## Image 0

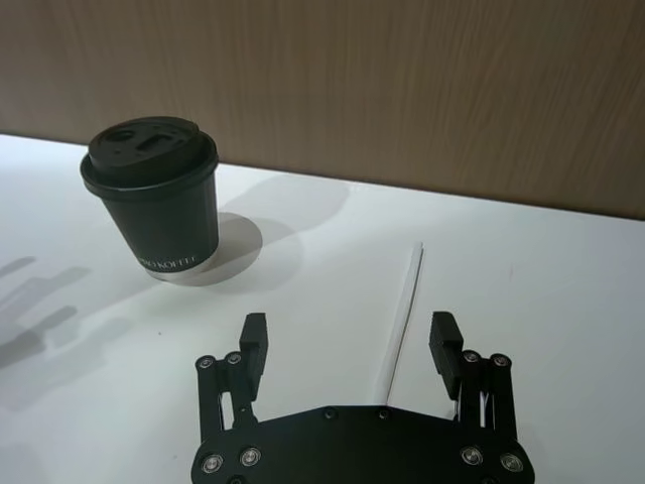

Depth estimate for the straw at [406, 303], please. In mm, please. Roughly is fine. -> 304 millimetres
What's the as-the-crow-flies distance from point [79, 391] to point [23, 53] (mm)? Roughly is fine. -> 382 millimetres
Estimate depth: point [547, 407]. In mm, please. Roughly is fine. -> 246 millimetres
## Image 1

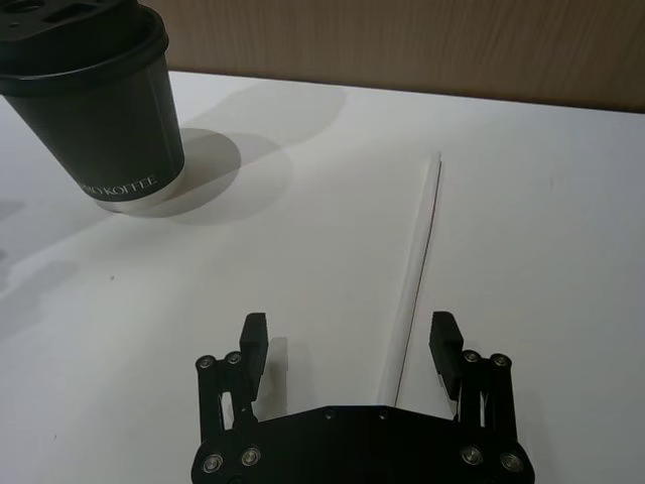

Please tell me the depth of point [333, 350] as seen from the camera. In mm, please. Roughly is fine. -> 194 millimetres
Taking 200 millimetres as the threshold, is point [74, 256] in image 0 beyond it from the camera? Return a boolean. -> true
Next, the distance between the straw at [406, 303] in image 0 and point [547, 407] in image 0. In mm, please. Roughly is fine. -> 112 millimetres
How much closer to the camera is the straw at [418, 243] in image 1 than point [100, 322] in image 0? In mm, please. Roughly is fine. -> 46 millimetres
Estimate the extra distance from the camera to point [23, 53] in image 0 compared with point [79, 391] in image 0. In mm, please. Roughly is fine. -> 176 millimetres
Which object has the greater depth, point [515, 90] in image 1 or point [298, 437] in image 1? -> point [515, 90] in image 1
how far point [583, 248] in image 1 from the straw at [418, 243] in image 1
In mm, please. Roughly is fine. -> 100 millimetres
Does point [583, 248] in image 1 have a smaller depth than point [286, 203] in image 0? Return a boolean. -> true
